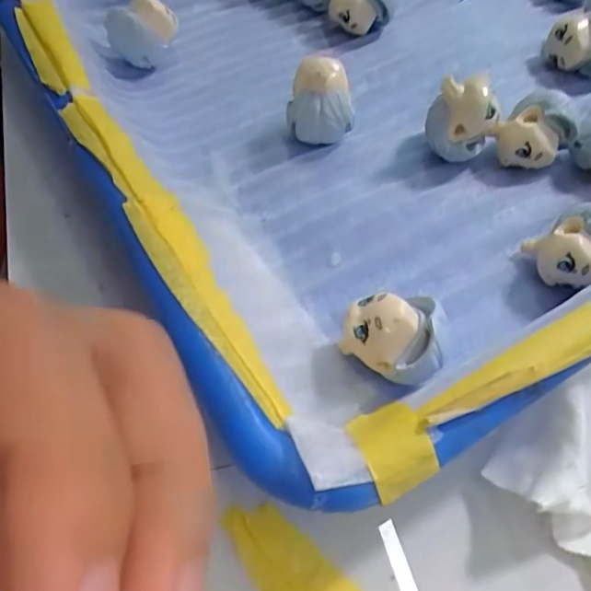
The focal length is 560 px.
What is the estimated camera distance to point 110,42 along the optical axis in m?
0.223

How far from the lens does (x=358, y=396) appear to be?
151 millimetres

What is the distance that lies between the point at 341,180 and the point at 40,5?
0.124 m

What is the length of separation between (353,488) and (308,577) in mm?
35

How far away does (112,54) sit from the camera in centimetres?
22.5

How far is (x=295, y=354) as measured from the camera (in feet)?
0.506

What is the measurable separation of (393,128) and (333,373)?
0.343 feet

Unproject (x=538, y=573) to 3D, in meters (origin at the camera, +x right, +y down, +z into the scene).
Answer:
(0.059, 0.068, 0.136)

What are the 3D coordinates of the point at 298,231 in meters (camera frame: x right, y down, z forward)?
(0.001, -0.021, 0.182)

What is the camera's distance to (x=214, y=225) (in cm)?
18.1

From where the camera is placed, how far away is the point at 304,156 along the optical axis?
199mm

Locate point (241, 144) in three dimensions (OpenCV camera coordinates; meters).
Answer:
(-0.020, -0.055, 0.203)

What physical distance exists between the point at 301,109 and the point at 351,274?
0.201 ft

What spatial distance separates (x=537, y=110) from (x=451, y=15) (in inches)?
3.27

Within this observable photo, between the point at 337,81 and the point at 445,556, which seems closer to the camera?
the point at 445,556

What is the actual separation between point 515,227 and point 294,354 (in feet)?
0.287

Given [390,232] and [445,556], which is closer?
[445,556]

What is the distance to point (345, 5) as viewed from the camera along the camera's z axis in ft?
0.733

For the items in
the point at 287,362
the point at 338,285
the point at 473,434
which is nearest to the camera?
the point at 473,434

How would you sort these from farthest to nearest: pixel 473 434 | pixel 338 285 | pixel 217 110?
pixel 217 110 > pixel 338 285 > pixel 473 434

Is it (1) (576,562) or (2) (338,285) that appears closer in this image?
(1) (576,562)

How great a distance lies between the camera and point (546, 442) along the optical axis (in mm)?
136

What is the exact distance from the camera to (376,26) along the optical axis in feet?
0.766
